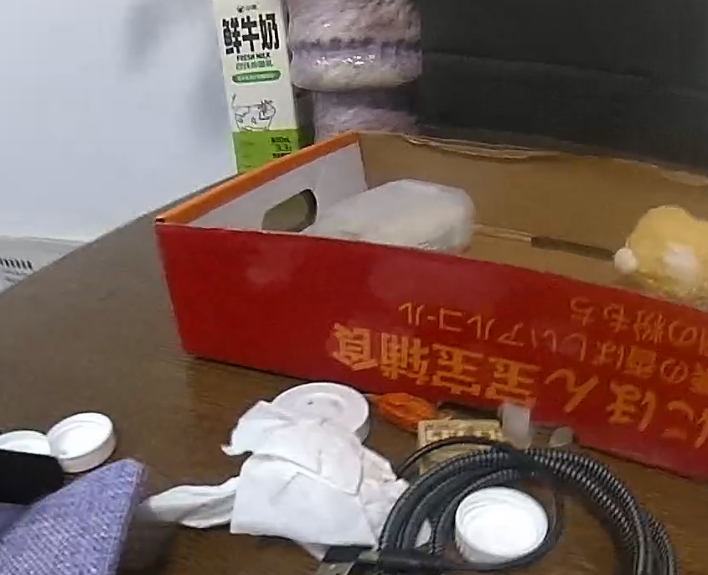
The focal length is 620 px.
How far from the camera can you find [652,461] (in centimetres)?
21.4

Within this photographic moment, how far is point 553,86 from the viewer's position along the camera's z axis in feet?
1.54

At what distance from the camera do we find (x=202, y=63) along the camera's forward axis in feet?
2.48

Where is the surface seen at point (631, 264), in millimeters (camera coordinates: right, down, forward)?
(161, -21, 339)

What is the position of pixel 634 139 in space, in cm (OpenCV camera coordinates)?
(22.1, -12.8, 45.2)

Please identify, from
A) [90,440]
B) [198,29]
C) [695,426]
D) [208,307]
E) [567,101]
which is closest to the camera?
[695,426]

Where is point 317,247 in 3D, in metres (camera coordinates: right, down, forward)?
(-0.014, -0.015, 0.241)

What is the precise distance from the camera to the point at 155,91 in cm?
81.2

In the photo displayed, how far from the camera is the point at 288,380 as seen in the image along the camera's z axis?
281 millimetres

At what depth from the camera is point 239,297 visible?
27.1 cm

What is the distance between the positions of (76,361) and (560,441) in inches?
9.64

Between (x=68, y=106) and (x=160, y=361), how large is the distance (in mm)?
771

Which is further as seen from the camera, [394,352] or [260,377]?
[260,377]

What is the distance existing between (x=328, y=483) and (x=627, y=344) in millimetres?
113

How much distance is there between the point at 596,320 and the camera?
203mm

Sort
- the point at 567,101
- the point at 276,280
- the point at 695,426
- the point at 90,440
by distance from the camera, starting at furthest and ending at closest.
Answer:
the point at 567,101, the point at 276,280, the point at 90,440, the point at 695,426

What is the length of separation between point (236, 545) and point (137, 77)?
781 mm

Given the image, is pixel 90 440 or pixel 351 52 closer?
pixel 90 440

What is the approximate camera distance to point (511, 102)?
1.617ft

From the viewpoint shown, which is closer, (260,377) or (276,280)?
(276,280)

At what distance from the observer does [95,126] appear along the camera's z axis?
0.89 m

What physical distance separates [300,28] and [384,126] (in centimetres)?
11.8

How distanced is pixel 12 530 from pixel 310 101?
53.8 centimetres
